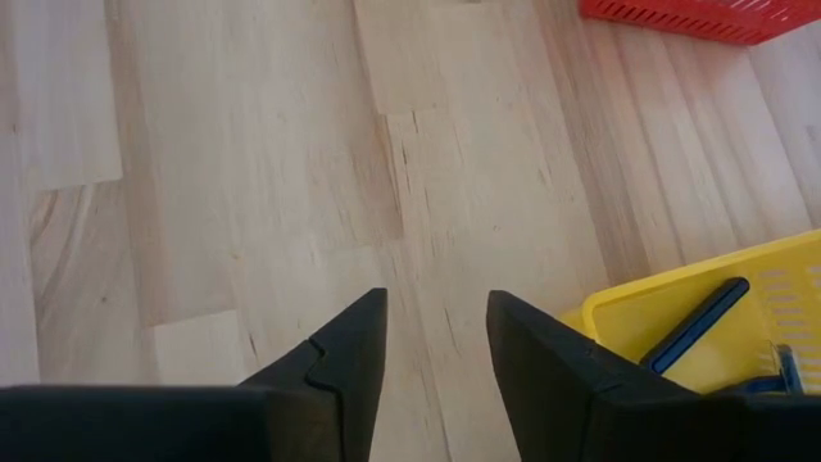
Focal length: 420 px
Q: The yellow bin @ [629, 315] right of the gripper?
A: yes
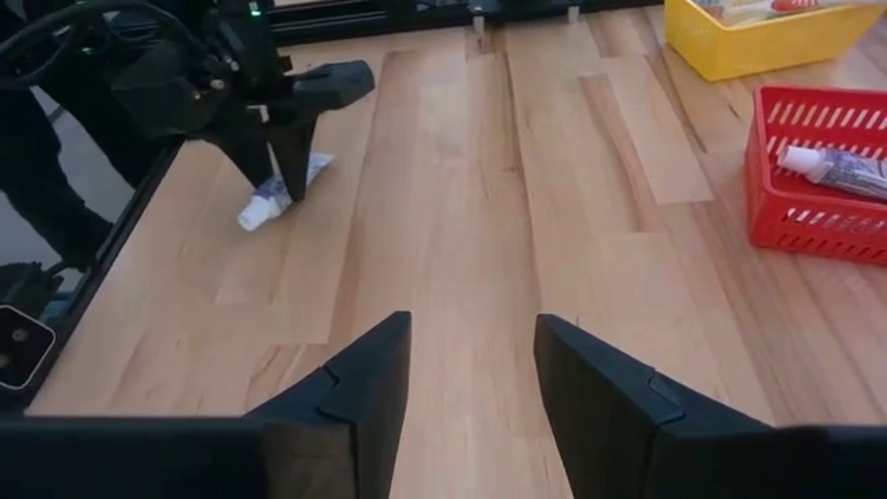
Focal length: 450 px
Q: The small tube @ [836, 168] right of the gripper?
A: yes
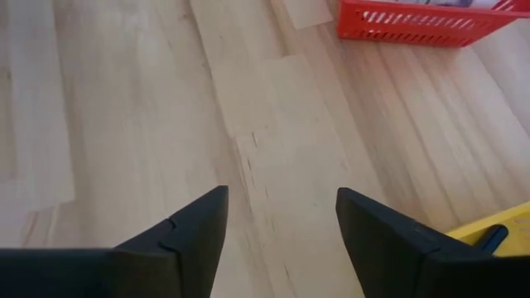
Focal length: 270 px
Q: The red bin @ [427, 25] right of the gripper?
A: yes
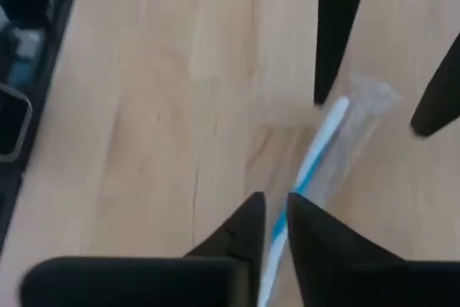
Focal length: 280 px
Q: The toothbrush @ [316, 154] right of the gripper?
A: yes
